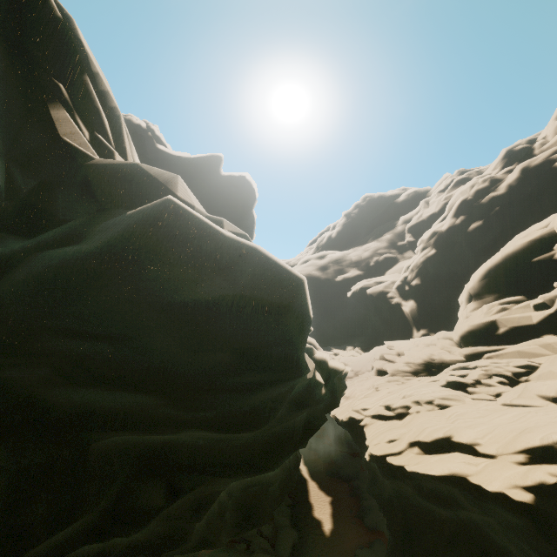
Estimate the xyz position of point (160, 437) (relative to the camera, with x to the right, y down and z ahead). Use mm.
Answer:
(-1942, 2615, 4586)

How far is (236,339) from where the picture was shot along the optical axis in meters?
2.54

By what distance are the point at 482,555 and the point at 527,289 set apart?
16.7 m

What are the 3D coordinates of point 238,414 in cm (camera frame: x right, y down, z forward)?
(-49, 170, 348)

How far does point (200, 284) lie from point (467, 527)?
15.0 m

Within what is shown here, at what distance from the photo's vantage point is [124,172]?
3436mm

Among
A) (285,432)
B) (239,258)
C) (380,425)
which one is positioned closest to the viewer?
(239,258)

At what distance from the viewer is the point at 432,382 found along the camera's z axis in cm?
1911

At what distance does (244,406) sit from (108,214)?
271 cm

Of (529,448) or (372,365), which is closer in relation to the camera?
(529,448)

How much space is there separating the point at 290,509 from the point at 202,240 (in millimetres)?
30586

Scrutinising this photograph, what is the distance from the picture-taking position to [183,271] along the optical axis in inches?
81.0

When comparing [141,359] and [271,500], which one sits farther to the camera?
[271,500]

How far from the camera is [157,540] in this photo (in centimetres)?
692

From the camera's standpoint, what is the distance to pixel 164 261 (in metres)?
1.99

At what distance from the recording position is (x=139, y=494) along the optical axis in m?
4.46

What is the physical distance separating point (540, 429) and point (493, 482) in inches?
108

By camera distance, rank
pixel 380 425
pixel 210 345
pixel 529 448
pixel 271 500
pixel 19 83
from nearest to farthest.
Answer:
pixel 210 345 → pixel 19 83 → pixel 529 448 → pixel 380 425 → pixel 271 500

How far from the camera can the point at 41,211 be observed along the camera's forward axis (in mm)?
3662

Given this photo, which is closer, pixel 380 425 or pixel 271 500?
pixel 380 425

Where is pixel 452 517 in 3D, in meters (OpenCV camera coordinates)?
(6.84, 9.42, 10.98)

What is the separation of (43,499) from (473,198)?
165 feet

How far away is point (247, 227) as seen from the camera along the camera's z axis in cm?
4253
